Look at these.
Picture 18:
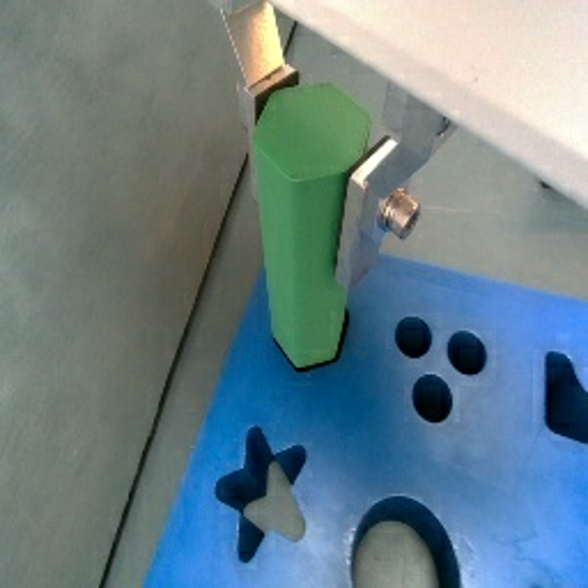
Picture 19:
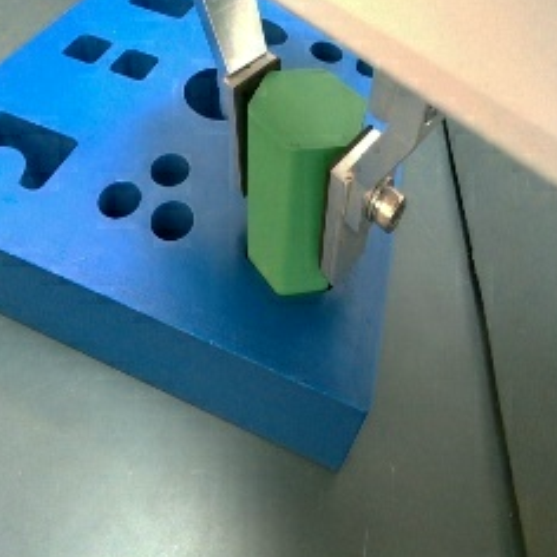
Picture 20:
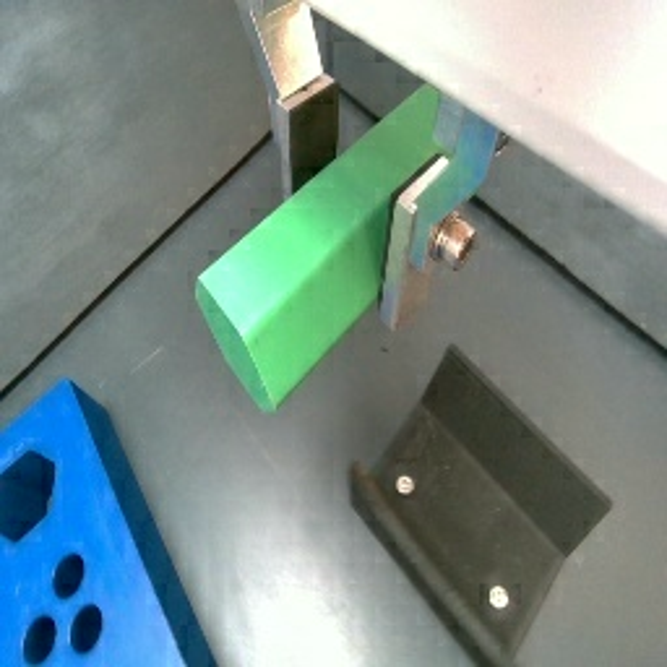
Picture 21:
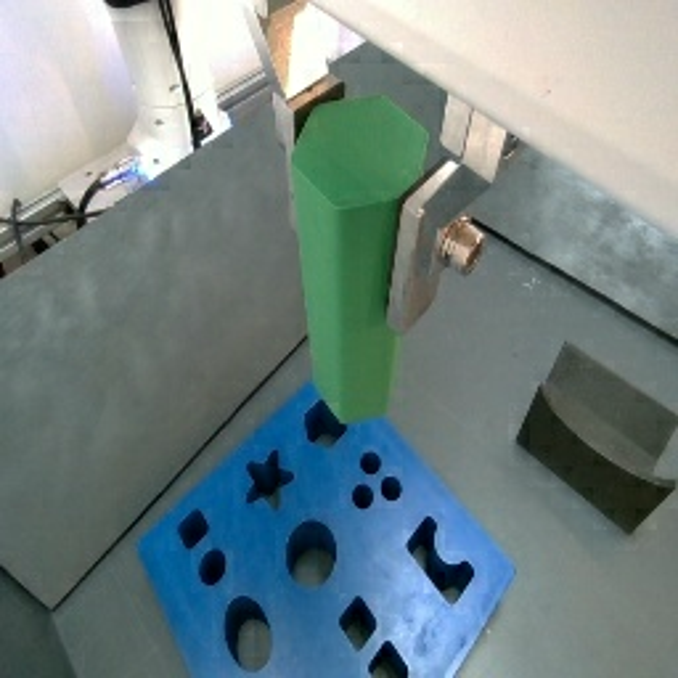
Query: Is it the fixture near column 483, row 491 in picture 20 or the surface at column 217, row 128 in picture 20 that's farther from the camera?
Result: the surface at column 217, row 128 in picture 20
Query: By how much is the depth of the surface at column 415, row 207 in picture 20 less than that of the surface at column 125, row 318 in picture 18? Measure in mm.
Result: 132 mm
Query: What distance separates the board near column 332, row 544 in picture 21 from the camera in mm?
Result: 364 mm
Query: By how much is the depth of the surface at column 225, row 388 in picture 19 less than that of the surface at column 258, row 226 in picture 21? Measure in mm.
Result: 341 mm
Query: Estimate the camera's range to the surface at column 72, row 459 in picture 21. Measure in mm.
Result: 381 mm
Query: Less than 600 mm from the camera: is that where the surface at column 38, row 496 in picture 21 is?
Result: yes
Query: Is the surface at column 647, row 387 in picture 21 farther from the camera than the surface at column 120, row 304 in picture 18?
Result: yes
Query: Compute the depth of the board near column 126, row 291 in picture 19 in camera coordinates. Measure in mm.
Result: 142 mm
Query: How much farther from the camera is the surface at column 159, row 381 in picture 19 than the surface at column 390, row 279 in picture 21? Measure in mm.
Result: 34 mm
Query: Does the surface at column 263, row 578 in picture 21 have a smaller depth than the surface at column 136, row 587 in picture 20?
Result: no
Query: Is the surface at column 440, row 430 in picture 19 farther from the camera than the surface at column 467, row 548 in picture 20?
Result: no
